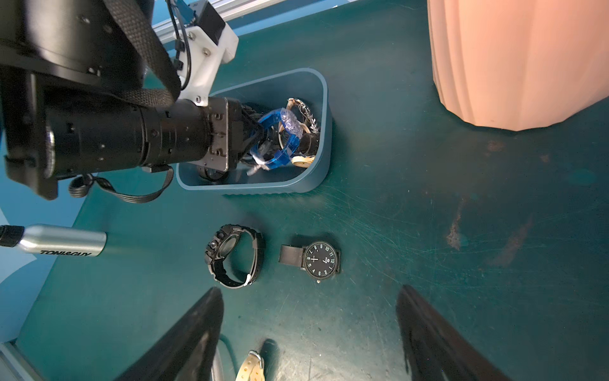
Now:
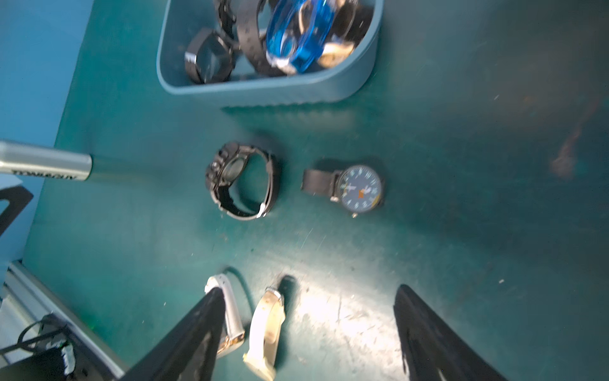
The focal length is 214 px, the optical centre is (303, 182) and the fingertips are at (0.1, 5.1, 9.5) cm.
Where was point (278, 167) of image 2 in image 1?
[262, 243]
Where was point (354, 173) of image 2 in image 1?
[316, 247]
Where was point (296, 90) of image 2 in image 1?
[275, 188]
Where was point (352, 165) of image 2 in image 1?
[315, 241]
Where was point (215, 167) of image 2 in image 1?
[213, 245]
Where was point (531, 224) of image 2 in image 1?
[440, 284]
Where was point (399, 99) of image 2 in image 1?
[348, 190]
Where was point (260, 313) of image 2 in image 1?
[242, 374]
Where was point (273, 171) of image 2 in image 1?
[257, 246]
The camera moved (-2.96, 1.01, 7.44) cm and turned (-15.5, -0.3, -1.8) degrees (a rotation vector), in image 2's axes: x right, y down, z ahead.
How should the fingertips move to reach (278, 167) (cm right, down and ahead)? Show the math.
Same point in image 1: (262, 243)
Lens distortion: small, but non-square pixels can throw off triangulation
Estimated depth ≈ 23.3 cm
Right of the camera = (x − centre x) × depth ÷ focal length = (278 − 303) × 23.3 ÷ 214 = -2.7 cm
Down from the camera = (y − centre y) × depth ÷ focal length = (167 − 182) × 23.3 ÷ 214 = -1.6 cm
Offset = (right, down, depth) − fingertips = (-2.7, -1.6, 23.3) − (0.1, 5.1, 9.5) = (-2.8, -6.7, 13.8) cm
Would the fingertips close on that exact spot? no
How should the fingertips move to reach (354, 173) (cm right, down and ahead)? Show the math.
Same point in image 1: (316, 247)
Lens distortion: small
With the camera's turn undone = (316, 247) rotated by (15.5, 0.3, 1.8) degrees = (315, 188)
Parallax in x = 315 − 354 = -39 px
Pixels from centre = 315 − 303 = 12 px
Depth = (focal length × move right − pixels from centre × move ahead) ÷ parallax = (214 × (-2.96) − 12 × 7.44) ÷ (-39) = (-633.44 − 89.28) ÷ (-39) = -722.72 ÷ (-39) = 18.5 cm
Right of the camera = (x − centre x) × depth ÷ focal length = (354 − 303) × 18.5 ÷ 214 = 4.4 cm
Down from the camera = (y − centre y) × depth ÷ focal length = (173 − 182) × 18.5 ÷ 214 = -0.8 cm
Offset = (right, down, depth) − fingertips = (4.4, -0.8, 18.5) − (0.1, 5.1, 9.5) = (4.3, -5.9, 9.0) cm
Would the fingertips close on that exact spot? no
